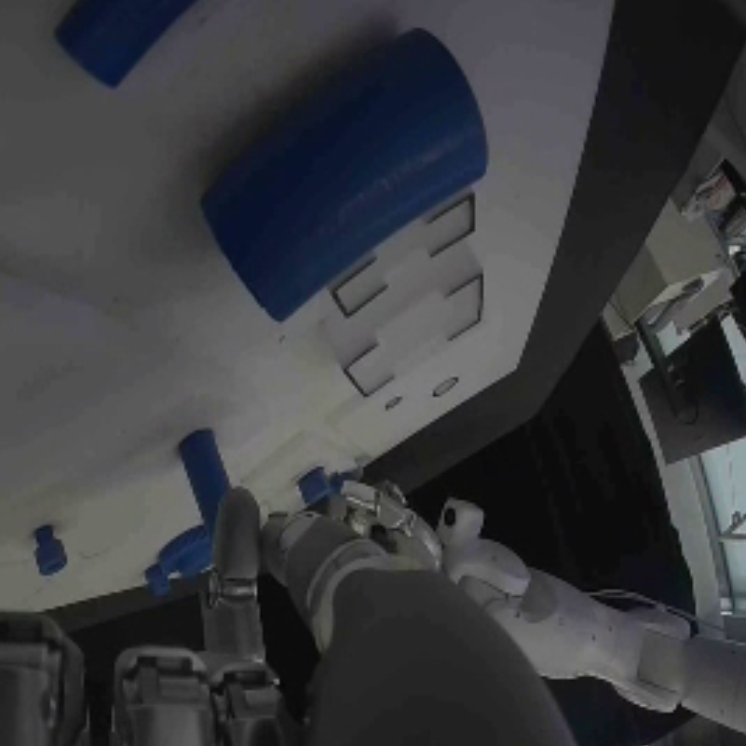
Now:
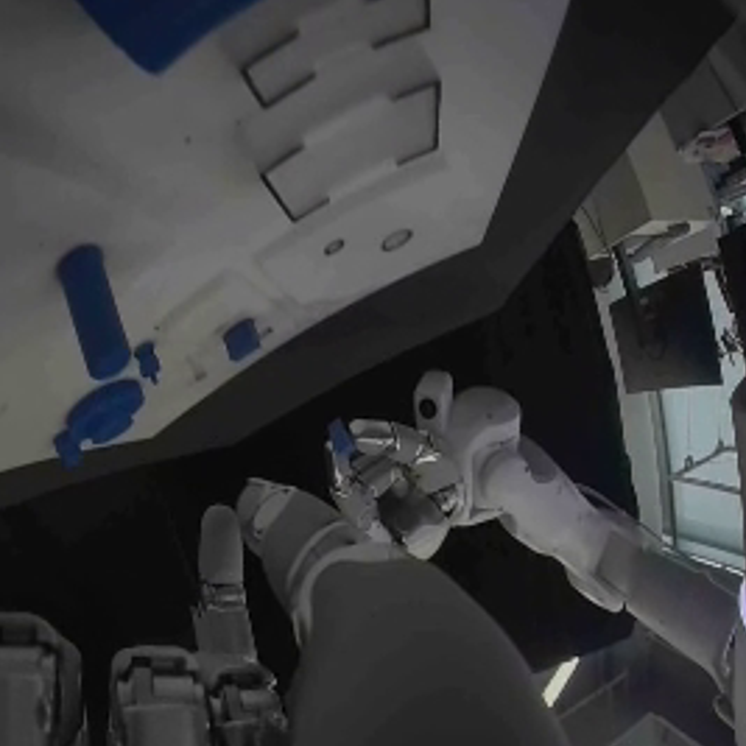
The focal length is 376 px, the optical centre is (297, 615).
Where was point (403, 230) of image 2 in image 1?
[451, 378]
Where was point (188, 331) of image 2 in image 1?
[269, 480]
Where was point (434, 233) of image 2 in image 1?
[476, 373]
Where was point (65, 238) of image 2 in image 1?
[187, 424]
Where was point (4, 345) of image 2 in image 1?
[124, 501]
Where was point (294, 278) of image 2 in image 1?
[359, 430]
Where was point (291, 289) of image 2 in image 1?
[357, 439]
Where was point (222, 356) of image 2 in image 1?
[296, 499]
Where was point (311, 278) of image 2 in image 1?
[373, 427]
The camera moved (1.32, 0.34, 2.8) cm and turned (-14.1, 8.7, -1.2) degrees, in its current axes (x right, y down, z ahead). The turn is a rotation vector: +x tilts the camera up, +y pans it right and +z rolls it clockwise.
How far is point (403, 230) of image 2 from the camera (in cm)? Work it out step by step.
Match in image 1: (451, 378)
Lens distortion: too large to triangulate
Depth ~ 19.0 cm
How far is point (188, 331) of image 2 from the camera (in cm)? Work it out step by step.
Match in image 1: (269, 480)
Lens distortion: too large to triangulate
Depth ~ 21.6 cm
